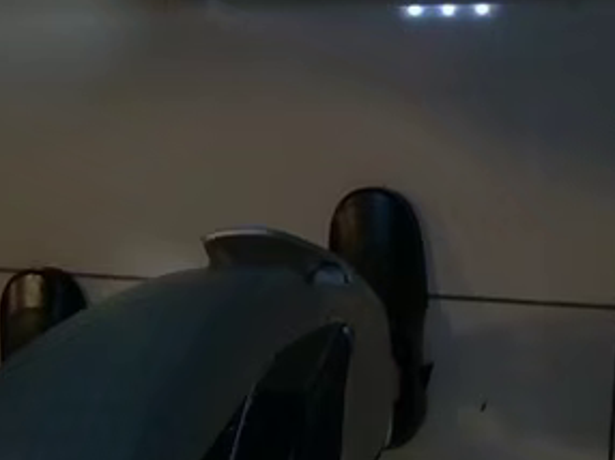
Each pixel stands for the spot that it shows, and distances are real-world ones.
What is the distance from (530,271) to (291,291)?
0.40 meters

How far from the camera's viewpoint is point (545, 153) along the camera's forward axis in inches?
23.73

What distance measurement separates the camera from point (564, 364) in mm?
624

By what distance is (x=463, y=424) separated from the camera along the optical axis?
0.65 meters

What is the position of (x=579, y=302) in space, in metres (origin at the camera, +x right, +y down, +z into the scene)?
(0.197, 0.052, 0.614)

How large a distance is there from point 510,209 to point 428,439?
0.18m

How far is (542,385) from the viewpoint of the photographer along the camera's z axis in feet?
2.07

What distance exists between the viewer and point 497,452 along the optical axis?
646 millimetres

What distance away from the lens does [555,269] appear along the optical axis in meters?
0.61

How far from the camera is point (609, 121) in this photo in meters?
0.59

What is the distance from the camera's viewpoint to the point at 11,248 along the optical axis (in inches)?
27.73

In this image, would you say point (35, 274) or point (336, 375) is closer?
point (336, 375)

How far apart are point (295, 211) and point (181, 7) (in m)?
0.17

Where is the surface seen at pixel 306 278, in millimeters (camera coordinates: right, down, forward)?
(0, 15, 281)

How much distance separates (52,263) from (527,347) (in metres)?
0.37

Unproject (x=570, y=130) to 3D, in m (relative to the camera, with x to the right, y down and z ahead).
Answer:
(0.185, -0.070, 0.595)

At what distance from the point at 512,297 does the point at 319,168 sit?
0.556 ft

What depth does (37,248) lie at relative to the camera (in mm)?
700
